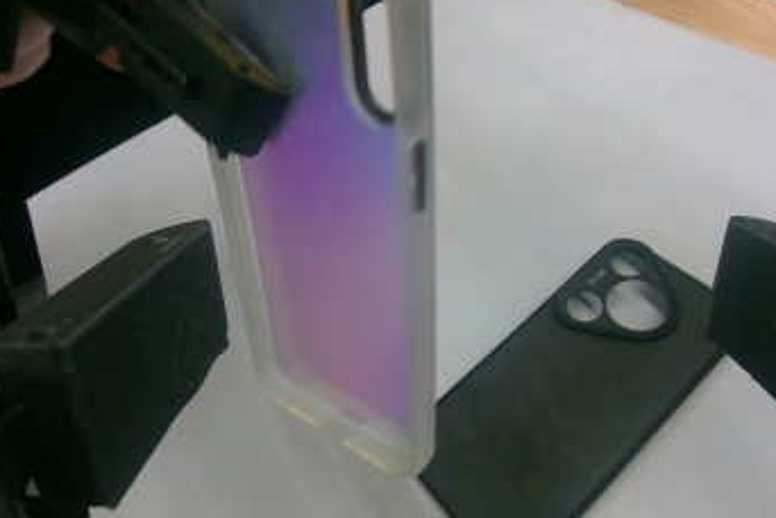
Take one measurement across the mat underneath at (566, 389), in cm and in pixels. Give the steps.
Physical span: about 7.4 cm
Edges: (511, 334), (631, 455)
Span in pixels = sqrt((631 - 511)^2 + (455 - 334)^2) = 170 px
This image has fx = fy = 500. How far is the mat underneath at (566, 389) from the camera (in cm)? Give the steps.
Distance from the camera = focal length * physical span / span in pixels = 500 * 7.4 / 170 = 21.8 cm
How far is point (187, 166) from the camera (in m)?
0.406
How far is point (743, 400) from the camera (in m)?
0.217
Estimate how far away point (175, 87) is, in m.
0.118
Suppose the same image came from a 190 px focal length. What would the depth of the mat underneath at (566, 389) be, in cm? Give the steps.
Distance from the camera = focal length * physical span / span in pixels = 190 * 7.4 / 170 = 8.3 cm
